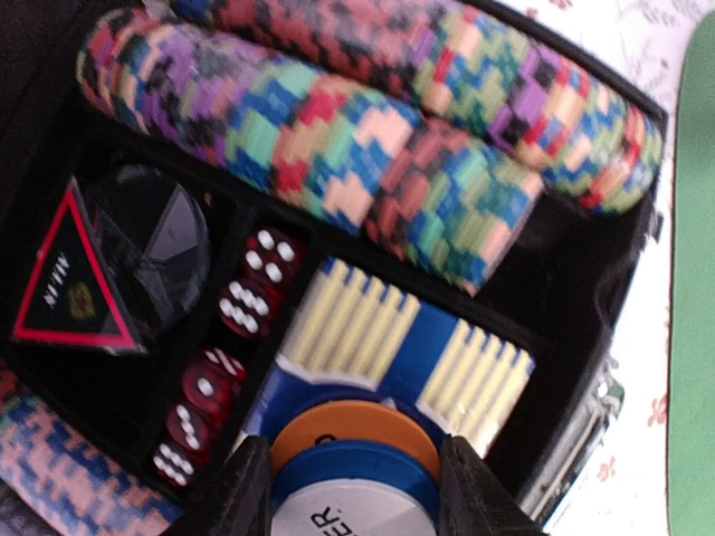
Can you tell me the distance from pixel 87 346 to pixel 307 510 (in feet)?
0.284

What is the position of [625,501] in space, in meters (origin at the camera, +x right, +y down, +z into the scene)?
(0.124, 0.109, 0.119)

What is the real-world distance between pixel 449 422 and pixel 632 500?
0.124 m

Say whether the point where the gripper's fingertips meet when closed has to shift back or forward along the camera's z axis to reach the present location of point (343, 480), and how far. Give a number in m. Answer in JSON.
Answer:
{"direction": "back", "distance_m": 0.018}

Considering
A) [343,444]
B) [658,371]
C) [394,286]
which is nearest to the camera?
[343,444]

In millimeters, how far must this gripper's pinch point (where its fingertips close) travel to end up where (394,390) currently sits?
21

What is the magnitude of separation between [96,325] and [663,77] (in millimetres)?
269

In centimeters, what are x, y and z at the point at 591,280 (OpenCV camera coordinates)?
(7.1, 0.5, 9.9)

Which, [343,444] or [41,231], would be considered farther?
[41,231]

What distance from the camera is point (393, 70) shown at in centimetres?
9.7

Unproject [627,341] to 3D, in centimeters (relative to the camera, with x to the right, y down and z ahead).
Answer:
(11.1, 3.2, 12.5)

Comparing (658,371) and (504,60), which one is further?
(658,371)

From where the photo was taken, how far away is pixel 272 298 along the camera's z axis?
4.20 inches

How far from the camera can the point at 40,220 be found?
103 mm

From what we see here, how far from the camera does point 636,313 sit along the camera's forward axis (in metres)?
0.126

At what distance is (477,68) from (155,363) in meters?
0.129

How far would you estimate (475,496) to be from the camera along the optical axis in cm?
6.2

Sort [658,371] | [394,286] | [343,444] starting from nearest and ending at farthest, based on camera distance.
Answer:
[343,444], [394,286], [658,371]

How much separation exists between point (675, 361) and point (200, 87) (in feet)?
0.674

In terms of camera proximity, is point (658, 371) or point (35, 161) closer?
point (35, 161)

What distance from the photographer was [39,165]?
0.096m

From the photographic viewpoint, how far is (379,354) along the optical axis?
0.097 m

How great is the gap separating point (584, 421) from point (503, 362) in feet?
0.213

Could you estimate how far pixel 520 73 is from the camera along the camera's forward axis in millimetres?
87

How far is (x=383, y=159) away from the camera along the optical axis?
0.085 metres

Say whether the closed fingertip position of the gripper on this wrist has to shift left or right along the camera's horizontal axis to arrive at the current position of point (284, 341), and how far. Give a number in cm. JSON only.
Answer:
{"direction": "left", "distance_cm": 1.9}

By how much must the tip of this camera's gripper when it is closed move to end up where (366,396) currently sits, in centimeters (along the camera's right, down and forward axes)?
(0.3, -1.6, 0.3)
